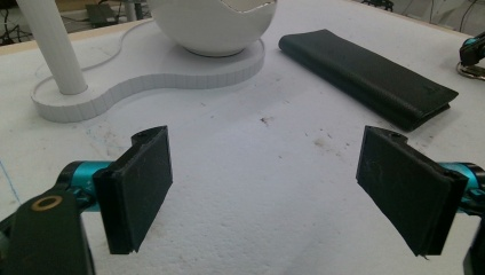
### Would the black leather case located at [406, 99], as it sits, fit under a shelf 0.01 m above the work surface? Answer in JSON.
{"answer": false}

